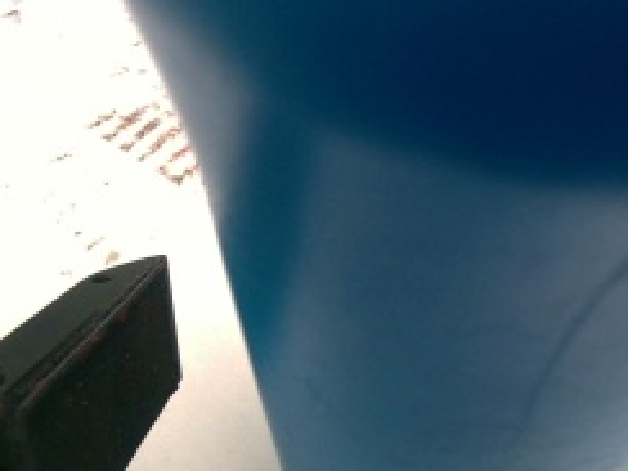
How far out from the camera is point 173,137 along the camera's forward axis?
0.254m

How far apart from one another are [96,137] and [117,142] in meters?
0.011

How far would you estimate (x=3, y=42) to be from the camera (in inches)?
12.22

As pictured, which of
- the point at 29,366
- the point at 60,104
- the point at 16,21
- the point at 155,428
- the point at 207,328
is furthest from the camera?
the point at 16,21

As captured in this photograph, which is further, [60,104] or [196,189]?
[60,104]

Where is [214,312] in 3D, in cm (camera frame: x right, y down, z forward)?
(-3.3, 2.6, 19.4)

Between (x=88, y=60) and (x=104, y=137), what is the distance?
64 millimetres

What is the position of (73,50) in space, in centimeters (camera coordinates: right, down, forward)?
(-12.1, -9.5, 30.3)

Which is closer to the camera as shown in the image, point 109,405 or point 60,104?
point 109,405

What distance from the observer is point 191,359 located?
0.602ft

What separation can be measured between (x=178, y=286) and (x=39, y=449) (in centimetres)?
13.8

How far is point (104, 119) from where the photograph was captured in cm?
26.5

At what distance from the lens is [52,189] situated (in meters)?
0.237

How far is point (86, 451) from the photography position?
7.4 cm

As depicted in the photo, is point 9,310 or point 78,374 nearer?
point 78,374

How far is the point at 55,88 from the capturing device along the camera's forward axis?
0.282m

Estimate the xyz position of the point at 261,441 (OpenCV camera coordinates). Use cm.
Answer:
(-1.5, 6.0, 16.4)

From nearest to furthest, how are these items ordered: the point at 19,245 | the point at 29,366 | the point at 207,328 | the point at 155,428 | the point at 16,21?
the point at 29,366 → the point at 155,428 → the point at 207,328 → the point at 19,245 → the point at 16,21

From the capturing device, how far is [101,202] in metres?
0.231

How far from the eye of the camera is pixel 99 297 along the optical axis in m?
0.083
